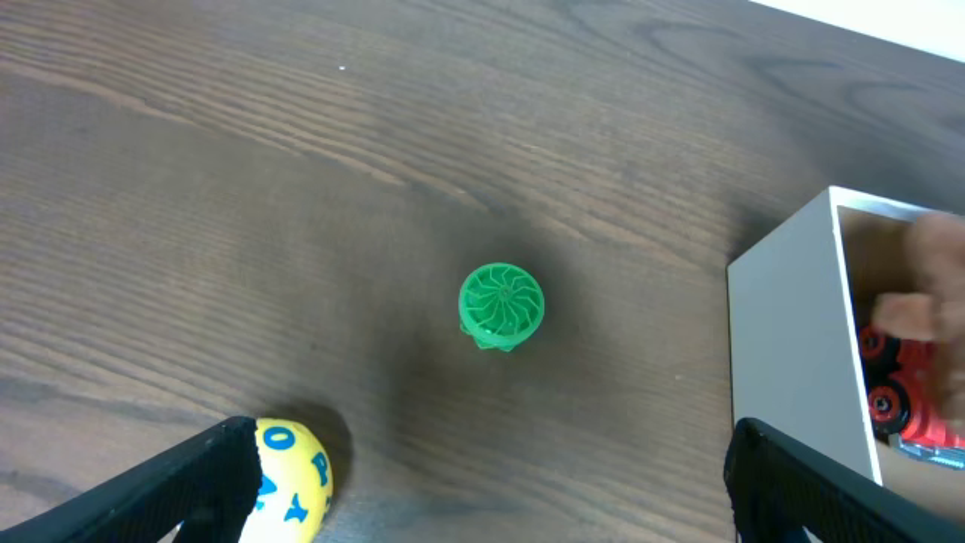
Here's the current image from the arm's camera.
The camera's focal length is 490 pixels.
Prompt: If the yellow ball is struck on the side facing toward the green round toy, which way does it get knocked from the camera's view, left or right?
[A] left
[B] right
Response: [A] left

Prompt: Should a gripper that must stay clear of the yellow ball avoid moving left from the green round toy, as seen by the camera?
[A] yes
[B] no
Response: [A] yes

